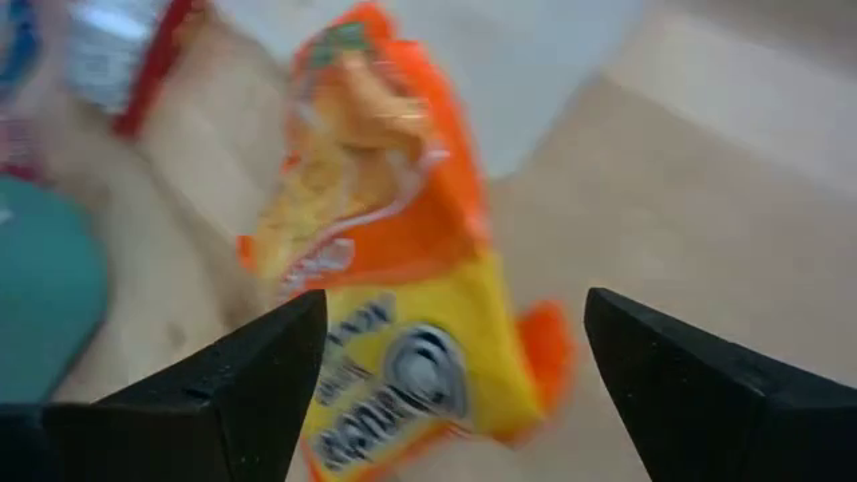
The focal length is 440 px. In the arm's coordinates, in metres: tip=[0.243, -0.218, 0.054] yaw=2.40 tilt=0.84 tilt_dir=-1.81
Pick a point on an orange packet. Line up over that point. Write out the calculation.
Orange packet: at (388, 268)
Where the gripper would land: (468, 312)
Error right in the image ~ -0.018 m
Error up in the image ~ 0.012 m
Image right, in the arm's axes = (cos(yaw), sin(yaw)) = (cos(2.40), sin(2.40)) = (-0.737, 0.675)
Image up, in the arm's axes = (-sin(yaw), cos(yaw)) = (-0.675, -0.737)
Move = error right * image right + error up * image up = -0.018 * (-0.737, 0.675) + 0.012 * (-0.675, -0.737) = (0.005, -0.021) m
New position = tip + move = (0.243, -0.218) + (0.005, -0.021) = (0.248, -0.239) m
Length of the move = sqrt(0.005**2 + (-0.021)**2) = 0.022 m
Already lined up (within 0.02 m)? 0.022 >= 0.02, so no
